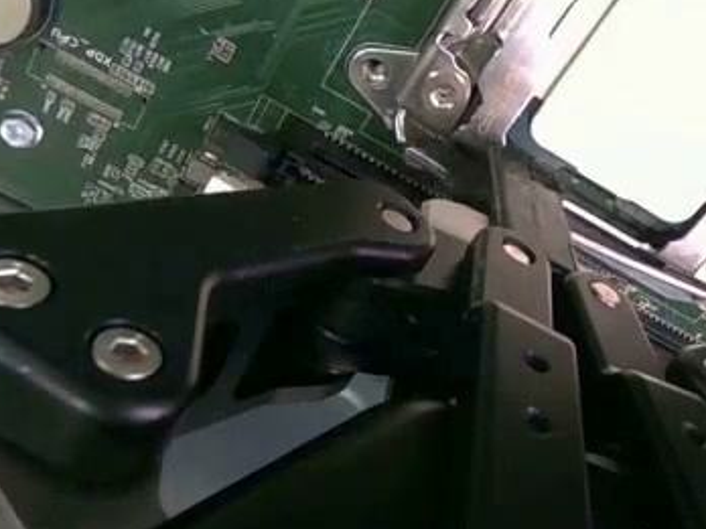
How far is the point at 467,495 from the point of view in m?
0.069

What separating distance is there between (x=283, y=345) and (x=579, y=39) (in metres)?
0.076

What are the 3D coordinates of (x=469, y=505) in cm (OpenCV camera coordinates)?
(1.0, 2.1, 6.8)

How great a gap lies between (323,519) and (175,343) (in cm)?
2.1

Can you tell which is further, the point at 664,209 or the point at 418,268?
the point at 664,209

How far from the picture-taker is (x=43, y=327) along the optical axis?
7.3 cm

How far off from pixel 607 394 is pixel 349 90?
8.1 cm

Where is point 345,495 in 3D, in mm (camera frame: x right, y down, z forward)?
(0, 21, 74)

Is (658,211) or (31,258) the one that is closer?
(31,258)

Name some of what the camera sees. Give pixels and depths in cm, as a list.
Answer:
- cpu (682, 88): 13.8 cm
- green motherboard (293, 21): 14.8 cm

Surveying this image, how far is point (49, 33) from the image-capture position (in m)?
0.155

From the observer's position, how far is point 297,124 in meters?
0.157

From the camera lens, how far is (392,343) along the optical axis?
0.111 m

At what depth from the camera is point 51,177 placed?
0.560 feet

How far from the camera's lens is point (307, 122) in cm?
15.8

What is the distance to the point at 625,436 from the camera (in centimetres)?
9.3

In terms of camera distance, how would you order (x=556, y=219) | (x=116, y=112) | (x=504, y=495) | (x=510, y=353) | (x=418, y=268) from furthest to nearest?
(x=116, y=112), (x=556, y=219), (x=418, y=268), (x=510, y=353), (x=504, y=495)
